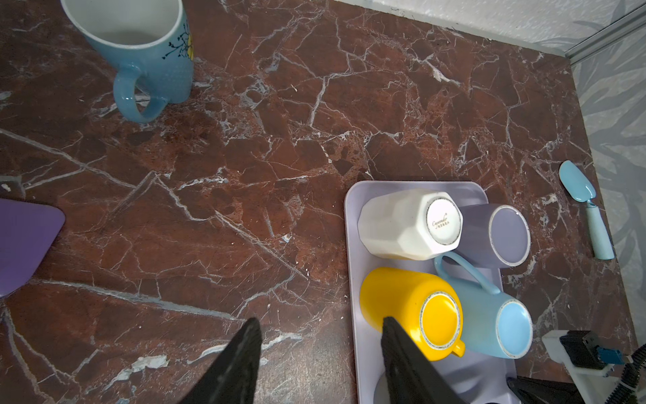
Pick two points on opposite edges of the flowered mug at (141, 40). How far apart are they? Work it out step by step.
Real size ≈ 7.5 cm
Endpoints: (106, 60), (186, 16)
Size in pixels = sqrt((186 - 106)^2 + (60 - 16)^2) = 91 px
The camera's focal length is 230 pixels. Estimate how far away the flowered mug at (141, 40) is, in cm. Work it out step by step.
Distance from the camera = focal length * real size / size in pixels = 230 * 7.5 / 91 = 19.0 cm
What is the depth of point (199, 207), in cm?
27.1
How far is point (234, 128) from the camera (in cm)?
29.7
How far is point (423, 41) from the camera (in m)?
0.425
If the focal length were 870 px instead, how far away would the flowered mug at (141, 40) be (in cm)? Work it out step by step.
Distance from the camera = focal length * real size / size in pixels = 870 * 7.5 / 91 = 71.7 cm
